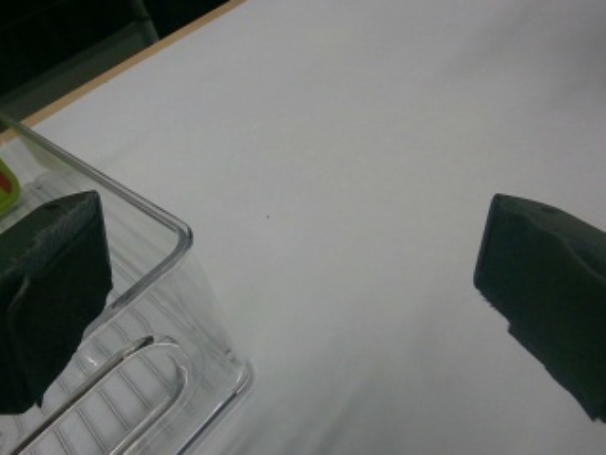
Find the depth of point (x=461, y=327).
15.4 centimetres
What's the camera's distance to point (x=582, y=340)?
7.4 centimetres
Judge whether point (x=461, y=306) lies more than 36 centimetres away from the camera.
no
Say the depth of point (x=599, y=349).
7.1 centimetres
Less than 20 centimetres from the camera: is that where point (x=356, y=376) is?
yes
